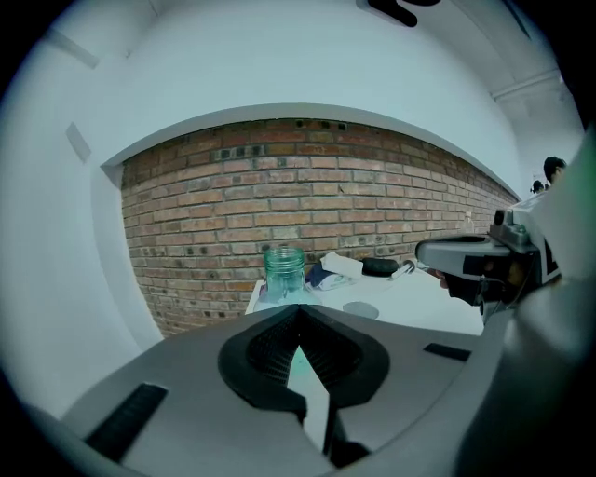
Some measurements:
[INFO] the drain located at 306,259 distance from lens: no drain visible
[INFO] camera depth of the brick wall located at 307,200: 56.7 centimeters
